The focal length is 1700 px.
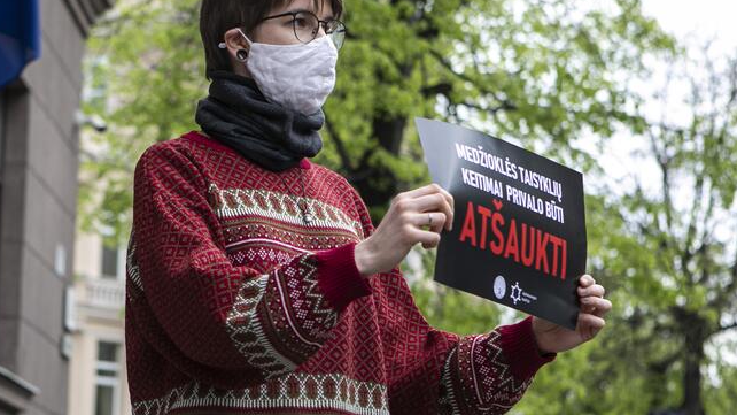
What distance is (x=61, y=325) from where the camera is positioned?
45.4 ft

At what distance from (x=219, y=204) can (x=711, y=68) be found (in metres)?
19.0

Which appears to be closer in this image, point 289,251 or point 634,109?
point 289,251

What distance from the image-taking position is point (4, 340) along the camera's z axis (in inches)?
468

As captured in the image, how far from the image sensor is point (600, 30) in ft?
51.9

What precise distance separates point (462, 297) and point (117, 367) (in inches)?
1106

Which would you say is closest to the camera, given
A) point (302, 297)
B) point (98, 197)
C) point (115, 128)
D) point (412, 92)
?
point (302, 297)

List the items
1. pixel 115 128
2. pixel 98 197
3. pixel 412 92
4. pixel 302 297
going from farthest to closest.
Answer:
pixel 98 197 > pixel 115 128 > pixel 412 92 > pixel 302 297

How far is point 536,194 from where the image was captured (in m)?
3.55

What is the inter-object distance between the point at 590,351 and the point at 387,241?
18.3m

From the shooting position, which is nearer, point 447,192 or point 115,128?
point 447,192

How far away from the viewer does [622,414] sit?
2380 cm

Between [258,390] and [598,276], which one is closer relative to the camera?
[258,390]

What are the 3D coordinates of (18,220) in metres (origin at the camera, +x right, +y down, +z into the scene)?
(-2.50, 0.09, 12.21)

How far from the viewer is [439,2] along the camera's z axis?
14.6 meters

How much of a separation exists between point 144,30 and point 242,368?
18.2m

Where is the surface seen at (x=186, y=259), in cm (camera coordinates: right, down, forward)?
(-32, 9, 299)

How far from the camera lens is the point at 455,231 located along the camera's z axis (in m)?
3.23

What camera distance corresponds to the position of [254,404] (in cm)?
308

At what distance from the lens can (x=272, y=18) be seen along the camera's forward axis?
339 cm

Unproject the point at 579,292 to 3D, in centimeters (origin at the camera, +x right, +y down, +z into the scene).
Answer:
(44, 18, 353)

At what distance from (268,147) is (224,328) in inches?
19.7

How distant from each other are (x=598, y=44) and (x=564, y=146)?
4.95ft
